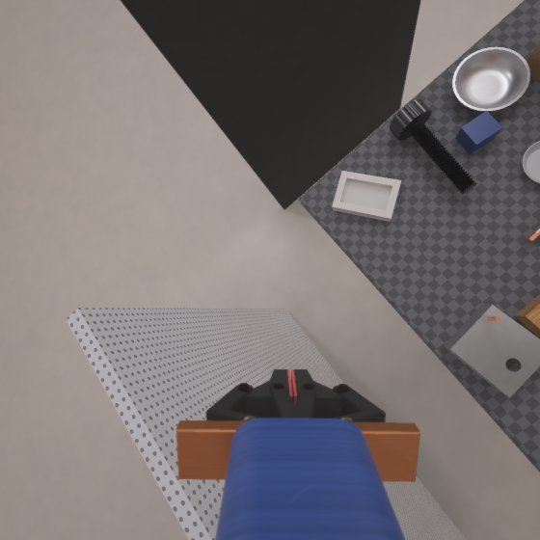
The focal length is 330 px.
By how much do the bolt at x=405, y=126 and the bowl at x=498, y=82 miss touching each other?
3.7 cm
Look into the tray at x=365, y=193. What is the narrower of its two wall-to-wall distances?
3.4 cm
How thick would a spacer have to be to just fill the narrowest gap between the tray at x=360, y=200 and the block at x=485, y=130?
8.9 cm
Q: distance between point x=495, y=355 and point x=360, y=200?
24.1 cm
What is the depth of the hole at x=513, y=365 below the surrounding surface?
2.5 cm
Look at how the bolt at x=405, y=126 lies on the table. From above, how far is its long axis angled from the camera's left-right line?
57 deg
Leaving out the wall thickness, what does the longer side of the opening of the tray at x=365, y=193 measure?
6.0 cm
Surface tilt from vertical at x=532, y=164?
90 deg
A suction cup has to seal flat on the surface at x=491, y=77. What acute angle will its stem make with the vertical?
0 deg
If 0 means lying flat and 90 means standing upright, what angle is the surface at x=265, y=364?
90 deg
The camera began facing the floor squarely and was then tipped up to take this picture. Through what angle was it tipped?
17 deg
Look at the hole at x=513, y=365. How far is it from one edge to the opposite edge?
1.5 cm
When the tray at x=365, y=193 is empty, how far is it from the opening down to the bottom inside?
0.8 cm
